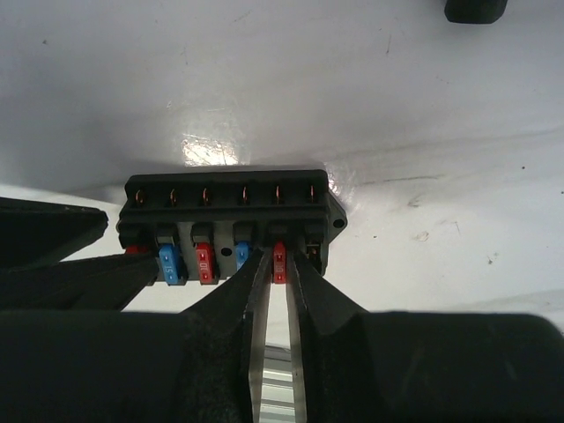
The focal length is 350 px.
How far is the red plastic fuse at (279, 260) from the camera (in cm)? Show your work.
Physical size ≈ 1.9 cm
Endpoints: (279, 241), (279, 283)
Size in the image = 283 − 241 = 42 px
Depth = focal length × physical size ÷ size in the image = 350 × 1.9 ÷ 42 = 15.8 cm
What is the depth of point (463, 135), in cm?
15.5
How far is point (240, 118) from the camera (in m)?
0.149
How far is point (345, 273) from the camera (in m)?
0.202
